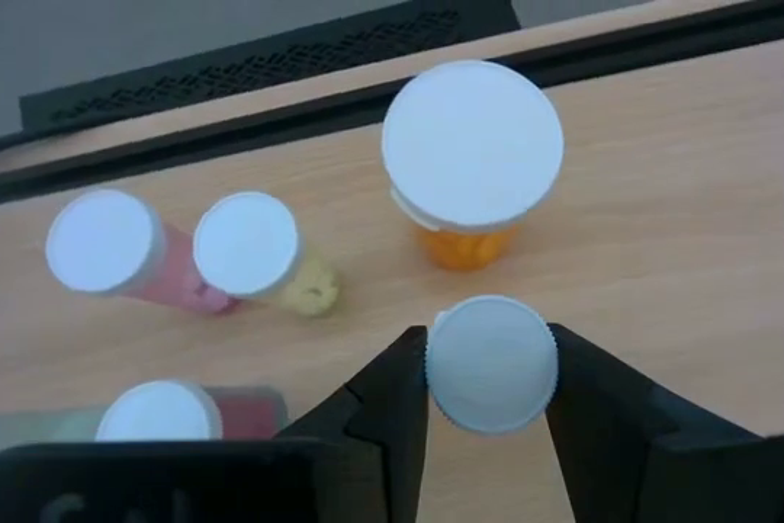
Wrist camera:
Query: Along the viewing direction, how far away is the yellowish bottle at (471, 125) in centimeters? Digits only.
Result: 12.0
Query: What's the minimum gripper opening that fits around the yellowish bottle at (471, 125) in centimeters? Digits only.
Result: 4.5
